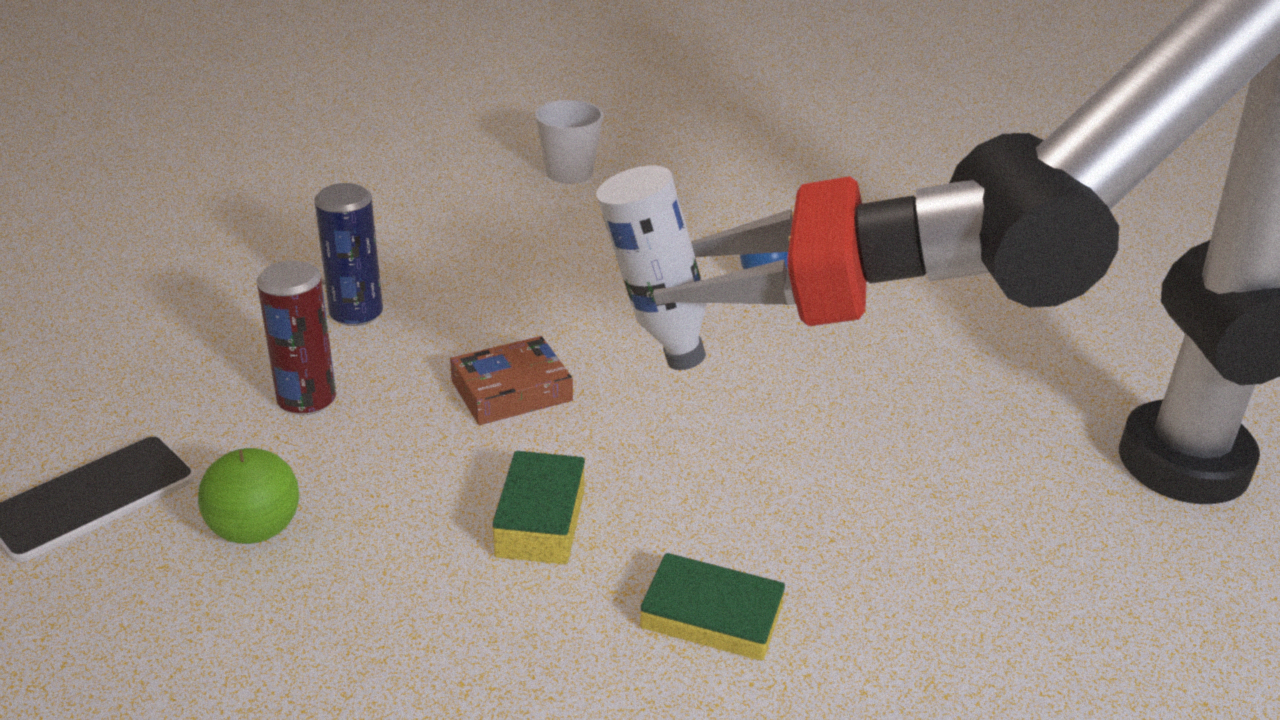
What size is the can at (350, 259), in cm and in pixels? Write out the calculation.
Physical size ≈ 14.0 cm
Edges: (341, 183), (358, 325)
Size in the image = √((358 − 341)² + (325 − 183)²) = 143 px
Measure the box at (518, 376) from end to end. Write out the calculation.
Physical size ≈ 9.7 cm
Edges: (459, 392), (563, 365)
Size in the image = √((563 − 459)² + (392 − 365)²) = 107 px
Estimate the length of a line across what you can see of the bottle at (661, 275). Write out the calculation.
Physical size ≈ 15.6 cm
Edges: (629, 169), (690, 368)
Size in the image = √((690 − 629)² + (368 − 169)²) = 208 px
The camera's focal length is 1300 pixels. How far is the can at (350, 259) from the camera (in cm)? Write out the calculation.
Depth = focal length × physical size / size in the image = 1300 × 14.0 / 143 = 127.3 cm
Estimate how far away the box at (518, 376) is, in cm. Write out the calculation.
Depth = focal length × physical size / size in the image = 1300 × 9.7 / 107 = 117.9 cm
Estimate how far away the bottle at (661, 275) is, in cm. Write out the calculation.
Depth = focal length × physical size / size in the image = 1300 × 15.6 / 208 = 97.5 cm
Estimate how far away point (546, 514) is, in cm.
100.5
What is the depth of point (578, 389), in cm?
120.1
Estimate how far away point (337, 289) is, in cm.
124.8
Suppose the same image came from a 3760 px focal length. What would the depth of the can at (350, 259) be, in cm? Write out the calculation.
Depth = focal length × physical size / size in the image = 3760 × 14.0 / 143 = 368.1 cm
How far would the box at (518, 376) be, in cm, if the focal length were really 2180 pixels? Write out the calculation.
Depth = focal length × physical size / size in the image = 2180 × 9.7 / 107 = 197.6 cm
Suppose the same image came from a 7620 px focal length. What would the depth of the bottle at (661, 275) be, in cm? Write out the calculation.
Depth = focal length × physical size / size in the image = 7620 × 15.6 / 208 = 571.5 cm
